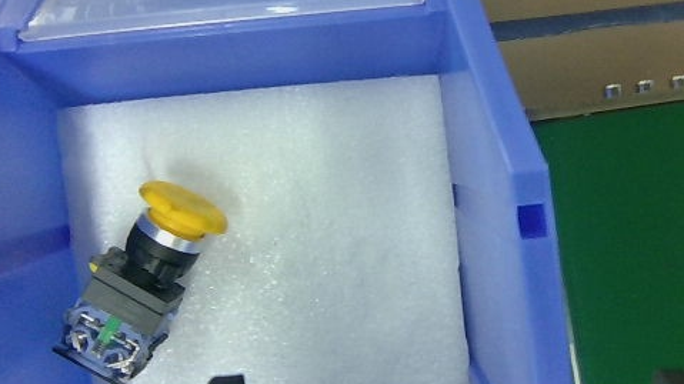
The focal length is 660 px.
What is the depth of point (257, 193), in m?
0.290
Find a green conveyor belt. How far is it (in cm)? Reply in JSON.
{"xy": [679, 197], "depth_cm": 26.2}
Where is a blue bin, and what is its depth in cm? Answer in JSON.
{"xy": [40, 49], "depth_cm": 25.1}
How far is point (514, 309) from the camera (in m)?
0.207
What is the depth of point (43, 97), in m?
0.281
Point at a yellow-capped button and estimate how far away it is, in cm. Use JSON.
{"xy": [177, 211], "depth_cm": 26.4}
